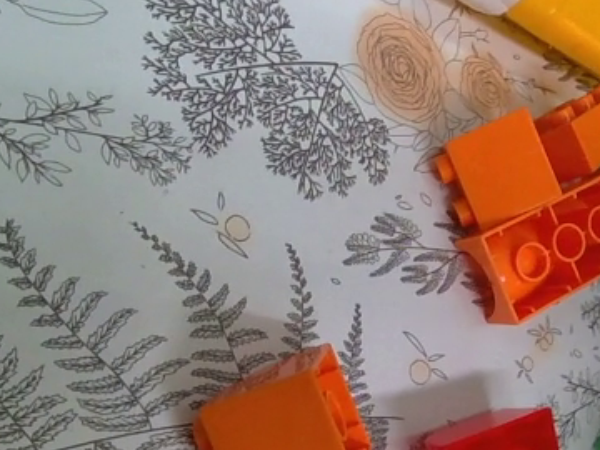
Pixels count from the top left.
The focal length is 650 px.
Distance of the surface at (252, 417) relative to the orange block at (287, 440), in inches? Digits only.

0.4

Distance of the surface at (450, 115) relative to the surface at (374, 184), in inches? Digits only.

1.9

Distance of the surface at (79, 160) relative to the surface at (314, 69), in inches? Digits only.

3.2

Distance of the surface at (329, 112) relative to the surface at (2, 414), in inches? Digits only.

4.9

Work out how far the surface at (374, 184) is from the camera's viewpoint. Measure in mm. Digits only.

208

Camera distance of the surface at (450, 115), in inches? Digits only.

9.3

